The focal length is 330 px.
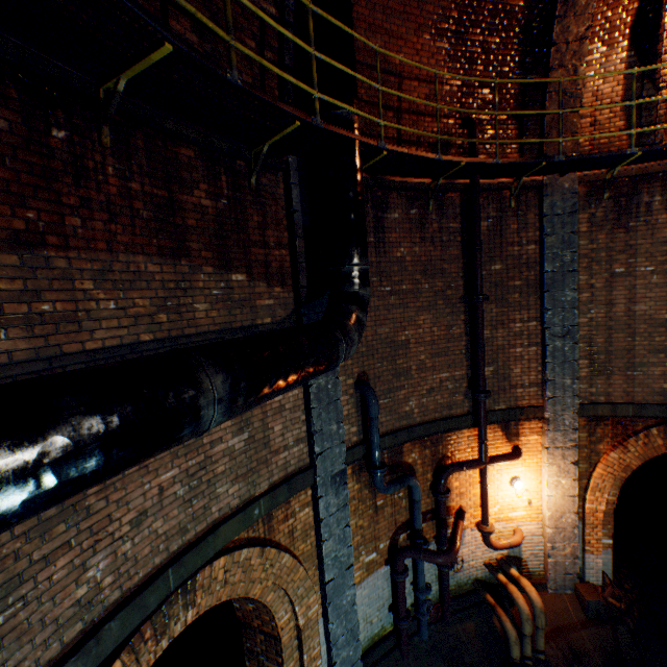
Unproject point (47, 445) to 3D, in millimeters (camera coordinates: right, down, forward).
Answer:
(-1199, 469, 1397)

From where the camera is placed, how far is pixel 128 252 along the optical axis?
338 centimetres

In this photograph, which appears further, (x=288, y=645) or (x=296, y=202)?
(x=288, y=645)

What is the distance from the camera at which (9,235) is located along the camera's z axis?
2.53m

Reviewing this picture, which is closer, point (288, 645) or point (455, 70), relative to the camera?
point (288, 645)

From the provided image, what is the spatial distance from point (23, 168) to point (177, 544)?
13.0ft

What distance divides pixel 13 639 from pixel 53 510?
0.85 m

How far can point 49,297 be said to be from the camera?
9.05 feet

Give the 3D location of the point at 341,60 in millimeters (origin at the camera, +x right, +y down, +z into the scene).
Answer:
(101, -3521, 4309)

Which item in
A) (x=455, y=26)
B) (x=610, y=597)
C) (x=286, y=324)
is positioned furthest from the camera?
(x=610, y=597)

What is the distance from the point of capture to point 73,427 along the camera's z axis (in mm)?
1489

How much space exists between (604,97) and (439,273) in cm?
467

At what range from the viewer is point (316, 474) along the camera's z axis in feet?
18.0

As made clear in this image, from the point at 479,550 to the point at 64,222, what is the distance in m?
9.61

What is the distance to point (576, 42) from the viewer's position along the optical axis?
20.4 feet

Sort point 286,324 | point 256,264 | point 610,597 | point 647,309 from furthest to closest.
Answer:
point 610,597, point 647,309, point 286,324, point 256,264

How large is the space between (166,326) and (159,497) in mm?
1865

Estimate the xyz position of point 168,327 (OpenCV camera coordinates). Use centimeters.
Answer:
(-186, -6, 375)

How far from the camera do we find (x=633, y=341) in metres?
7.09

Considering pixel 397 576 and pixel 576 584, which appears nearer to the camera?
pixel 397 576

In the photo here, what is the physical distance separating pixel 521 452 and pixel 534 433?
60cm

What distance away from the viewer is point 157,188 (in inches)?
144

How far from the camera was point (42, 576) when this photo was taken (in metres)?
2.64
